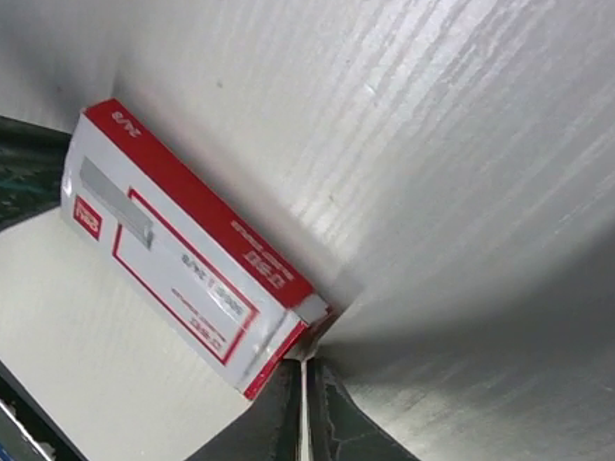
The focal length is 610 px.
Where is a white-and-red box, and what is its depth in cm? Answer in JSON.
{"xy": [240, 301], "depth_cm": 13.8}
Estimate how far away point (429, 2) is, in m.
0.09
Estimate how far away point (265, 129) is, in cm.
12.5
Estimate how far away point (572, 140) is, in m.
0.09
